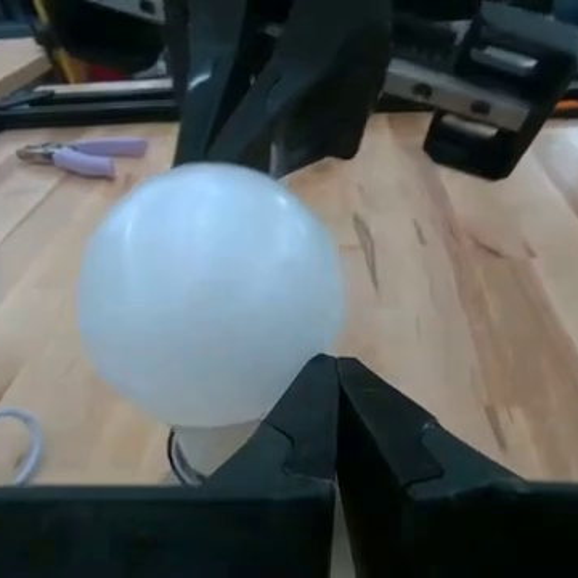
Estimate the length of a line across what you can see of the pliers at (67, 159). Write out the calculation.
Physical size ~ 12.2 cm
Edge pixels: (26, 161), (142, 156)
Size in pixels = sqrt((142 - 26)**2 + (161 - 156)**2) = 116 px
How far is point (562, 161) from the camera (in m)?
0.45
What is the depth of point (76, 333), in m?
0.31
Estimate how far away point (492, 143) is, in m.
0.19
